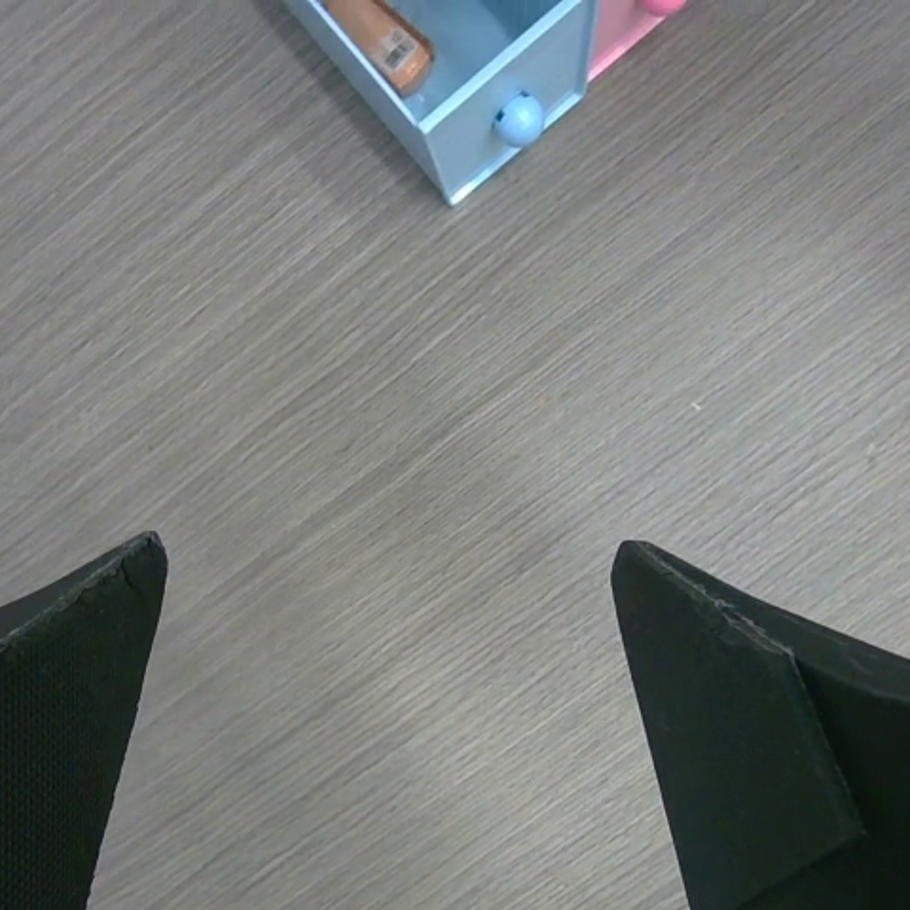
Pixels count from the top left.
- Quick one: lateral offset from the jaws to the pink bin at (x=628, y=29) (centimeters)? Roughly is fine.
- Right 9 cm
- If you want to line up with the light blue bin at (x=510, y=67), is it a left or a right move?
- Right
- Tell me how far into the scene the light blue bin at (x=510, y=67) sits, measured from the camera. Measure in centimeters. Roughly is fine.
- 25 cm
